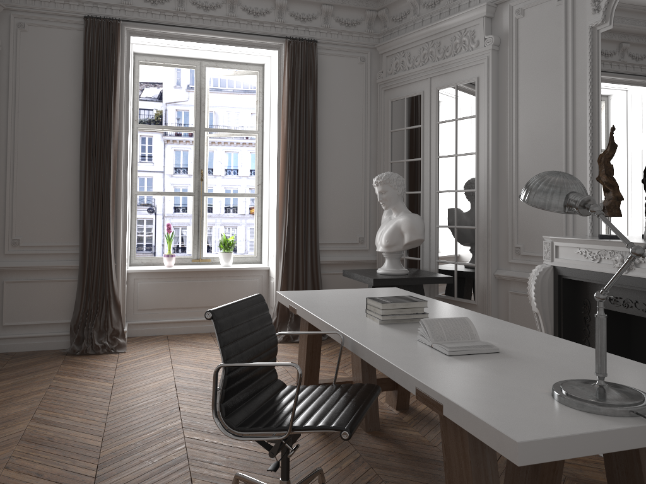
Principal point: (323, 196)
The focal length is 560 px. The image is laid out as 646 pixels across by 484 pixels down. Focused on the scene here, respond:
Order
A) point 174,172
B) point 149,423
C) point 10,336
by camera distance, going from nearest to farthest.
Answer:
point 149,423
point 10,336
point 174,172

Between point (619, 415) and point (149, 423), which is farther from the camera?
point (149, 423)

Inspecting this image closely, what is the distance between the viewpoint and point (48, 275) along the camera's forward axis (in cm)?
519

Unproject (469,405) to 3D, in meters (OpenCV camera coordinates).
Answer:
(0.42, 0.60, 1.59)

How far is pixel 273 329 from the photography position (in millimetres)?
2517

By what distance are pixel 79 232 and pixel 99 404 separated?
2.00 meters

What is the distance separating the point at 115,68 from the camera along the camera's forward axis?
17.4 ft

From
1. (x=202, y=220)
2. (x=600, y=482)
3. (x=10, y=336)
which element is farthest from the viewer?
(x=202, y=220)

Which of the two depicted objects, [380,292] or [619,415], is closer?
[619,415]

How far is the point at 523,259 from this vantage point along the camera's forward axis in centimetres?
460

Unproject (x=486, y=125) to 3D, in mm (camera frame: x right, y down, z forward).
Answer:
(1426, -625, 4858)

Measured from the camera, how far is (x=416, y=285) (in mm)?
5094

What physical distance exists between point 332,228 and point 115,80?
8.65ft

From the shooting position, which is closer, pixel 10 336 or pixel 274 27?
pixel 10 336

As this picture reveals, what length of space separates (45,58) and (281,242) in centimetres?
284

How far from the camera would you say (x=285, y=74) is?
5809mm

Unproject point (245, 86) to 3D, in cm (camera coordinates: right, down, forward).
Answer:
(-130, -184, 932)

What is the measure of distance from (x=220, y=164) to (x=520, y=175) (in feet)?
18.5

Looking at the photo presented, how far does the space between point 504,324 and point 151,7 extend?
450 cm

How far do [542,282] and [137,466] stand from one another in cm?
278

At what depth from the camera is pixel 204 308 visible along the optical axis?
5954 millimetres

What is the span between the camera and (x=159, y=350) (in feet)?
16.9

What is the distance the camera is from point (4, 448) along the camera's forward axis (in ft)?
9.92
